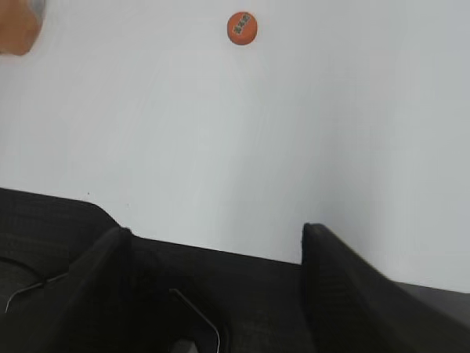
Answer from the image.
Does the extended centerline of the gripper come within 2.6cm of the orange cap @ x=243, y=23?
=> No
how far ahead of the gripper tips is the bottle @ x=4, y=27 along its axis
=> Roughly 28cm
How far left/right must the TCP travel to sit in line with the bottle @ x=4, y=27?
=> 19cm to the left
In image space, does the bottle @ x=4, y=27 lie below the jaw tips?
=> No
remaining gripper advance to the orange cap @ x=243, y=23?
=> Roughly 30cm
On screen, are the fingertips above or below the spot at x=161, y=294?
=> Above
